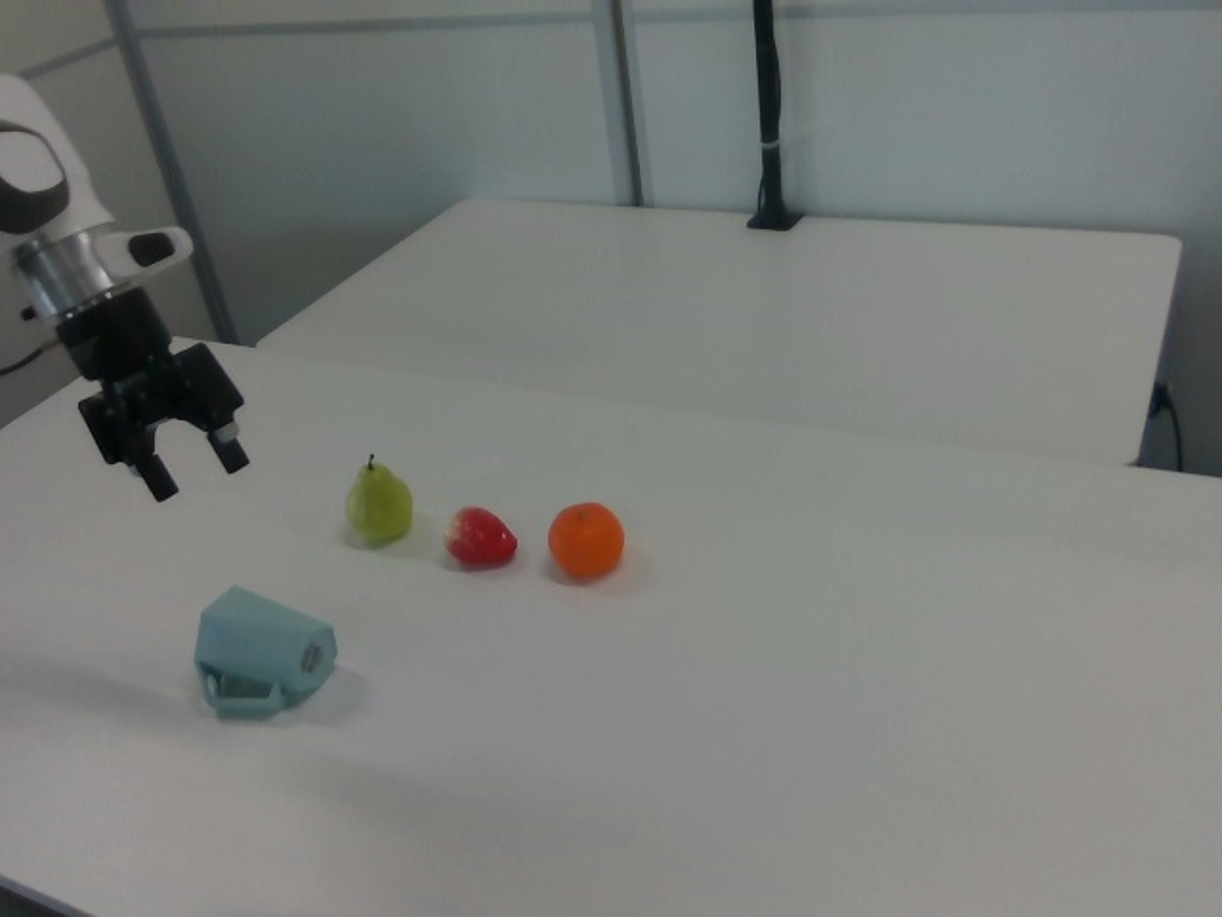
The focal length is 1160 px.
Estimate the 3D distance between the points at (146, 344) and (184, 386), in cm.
4.5
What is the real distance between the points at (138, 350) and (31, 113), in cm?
19.3
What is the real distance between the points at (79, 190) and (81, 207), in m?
0.015
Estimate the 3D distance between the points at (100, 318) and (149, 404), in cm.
7.7
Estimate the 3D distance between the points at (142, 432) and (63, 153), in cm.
23.0
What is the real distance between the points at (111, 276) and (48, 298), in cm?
5.0
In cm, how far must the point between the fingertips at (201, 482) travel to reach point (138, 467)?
5.8
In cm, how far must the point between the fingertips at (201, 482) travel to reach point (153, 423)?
6.3
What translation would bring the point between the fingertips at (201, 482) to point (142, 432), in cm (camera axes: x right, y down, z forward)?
-5.0, -4.2, 0.0
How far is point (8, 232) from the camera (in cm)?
81.9
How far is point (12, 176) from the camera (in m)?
0.808
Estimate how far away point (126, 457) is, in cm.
97.9
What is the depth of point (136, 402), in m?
0.951
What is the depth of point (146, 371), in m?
0.933
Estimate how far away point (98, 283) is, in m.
0.899
